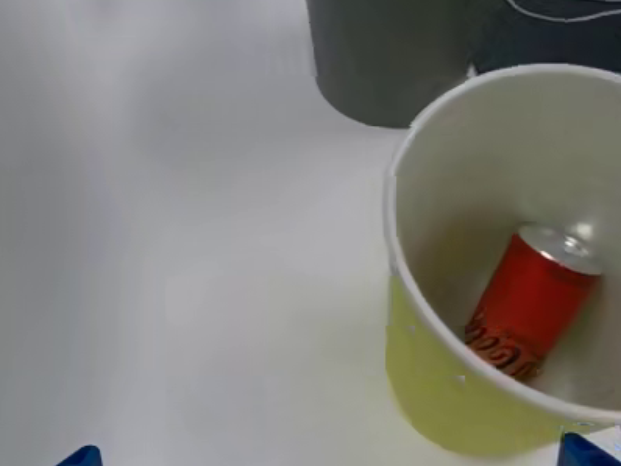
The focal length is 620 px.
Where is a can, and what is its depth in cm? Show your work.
Pixel: (539, 284)
Edges: (493, 274), (569, 323)
Size in pixels = √((569 - 493)² + (323 - 274)²) = 90 px
True size ≈ 6.4 cm
Distance = focal length · true size / size in pixels = 620 · 6.4 / 90 = 44.1 cm
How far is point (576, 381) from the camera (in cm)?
47.8
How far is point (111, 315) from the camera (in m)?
0.520
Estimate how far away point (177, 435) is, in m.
0.480
